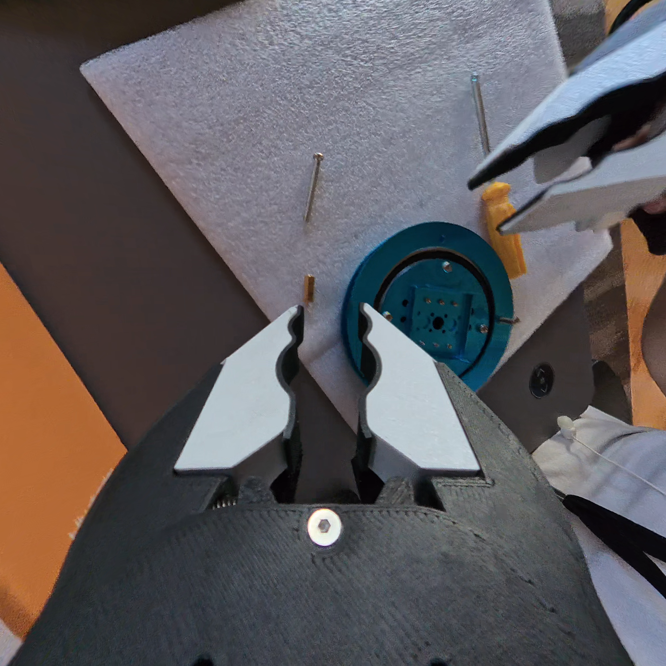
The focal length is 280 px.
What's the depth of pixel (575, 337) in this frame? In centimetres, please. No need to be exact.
Roughly 27 centimetres
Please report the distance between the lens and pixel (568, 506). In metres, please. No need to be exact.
Roughly 0.21 metres
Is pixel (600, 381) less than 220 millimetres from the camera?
No
